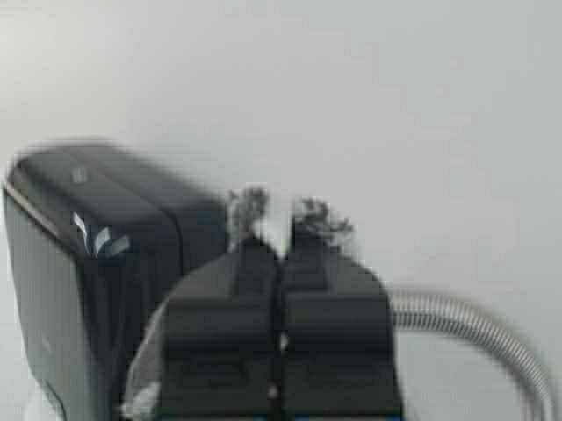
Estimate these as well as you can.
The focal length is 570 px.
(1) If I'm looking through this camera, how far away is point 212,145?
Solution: 599 mm
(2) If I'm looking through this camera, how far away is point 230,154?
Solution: 579 mm
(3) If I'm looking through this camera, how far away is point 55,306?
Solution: 564 mm
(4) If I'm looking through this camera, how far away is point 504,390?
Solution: 412 mm
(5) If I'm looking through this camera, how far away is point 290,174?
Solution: 522 mm
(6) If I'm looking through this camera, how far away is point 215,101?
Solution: 584 mm
